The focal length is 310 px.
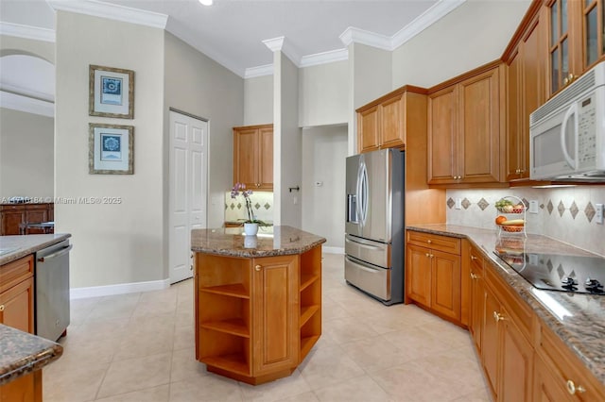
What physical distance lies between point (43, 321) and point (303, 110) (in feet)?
13.8

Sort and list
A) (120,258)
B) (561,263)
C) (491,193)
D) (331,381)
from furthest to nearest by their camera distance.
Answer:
(120,258) > (491,193) > (331,381) > (561,263)

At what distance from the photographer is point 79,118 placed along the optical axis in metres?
3.60

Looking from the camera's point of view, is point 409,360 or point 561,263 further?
point 409,360

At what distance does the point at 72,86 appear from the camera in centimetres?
358

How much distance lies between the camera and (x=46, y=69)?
5215 mm

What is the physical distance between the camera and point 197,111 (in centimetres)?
457

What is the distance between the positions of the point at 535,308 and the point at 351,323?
2.09 metres

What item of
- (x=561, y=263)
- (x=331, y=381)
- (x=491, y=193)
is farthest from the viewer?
(x=491, y=193)

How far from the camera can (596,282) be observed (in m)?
1.23

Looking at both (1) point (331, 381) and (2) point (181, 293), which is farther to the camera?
(2) point (181, 293)

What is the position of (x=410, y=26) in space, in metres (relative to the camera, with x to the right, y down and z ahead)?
(1.41, -2.27, 4.03)

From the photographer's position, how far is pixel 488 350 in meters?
1.81

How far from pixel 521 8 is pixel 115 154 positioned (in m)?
4.46

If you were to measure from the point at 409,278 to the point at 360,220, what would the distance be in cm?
83

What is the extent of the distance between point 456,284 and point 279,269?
1762 millimetres

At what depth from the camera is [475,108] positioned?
2.89 metres

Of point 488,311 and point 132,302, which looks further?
point 132,302

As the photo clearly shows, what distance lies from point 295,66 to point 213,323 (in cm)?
426

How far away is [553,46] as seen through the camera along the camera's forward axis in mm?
1771

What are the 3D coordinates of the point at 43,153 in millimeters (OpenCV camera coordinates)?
(-5758, -1059, 6879)

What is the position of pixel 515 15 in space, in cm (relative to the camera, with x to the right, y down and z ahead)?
(195, -170, 284)

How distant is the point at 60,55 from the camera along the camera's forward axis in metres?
3.55
